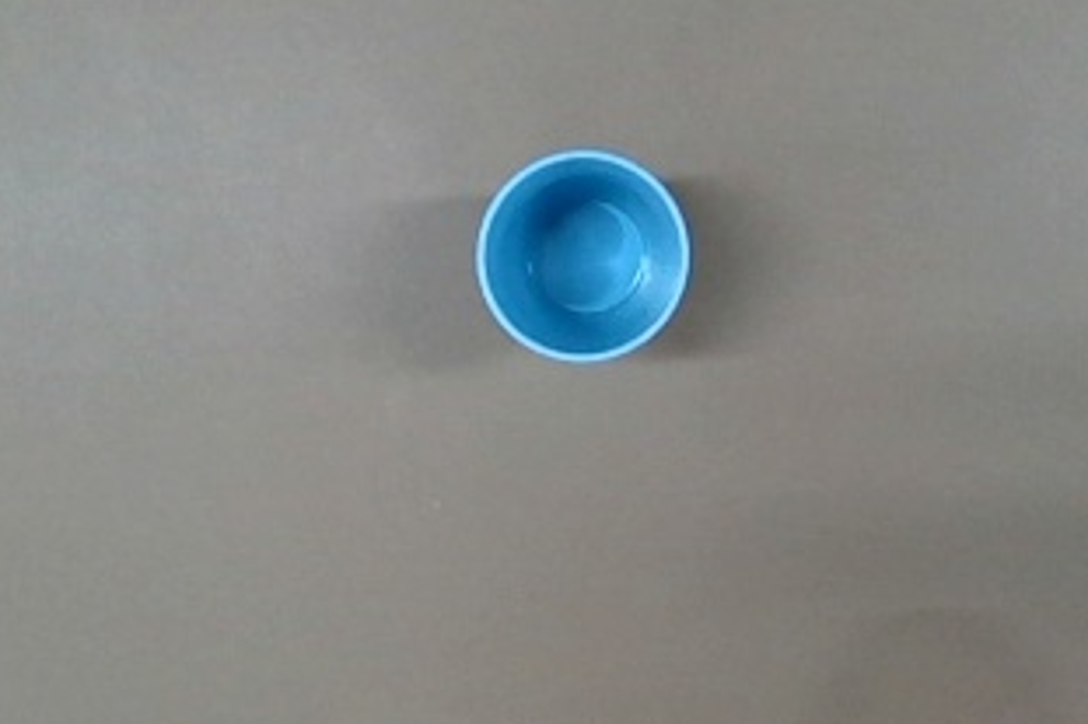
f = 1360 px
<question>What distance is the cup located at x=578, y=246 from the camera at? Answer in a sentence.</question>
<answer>Seen from the camera, the cup located at x=578, y=246 lies at a depth of 61.6 cm.</answer>
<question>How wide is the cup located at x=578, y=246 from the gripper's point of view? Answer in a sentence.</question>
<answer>The width of the cup located at x=578, y=246 is 8.7 cm.</answer>
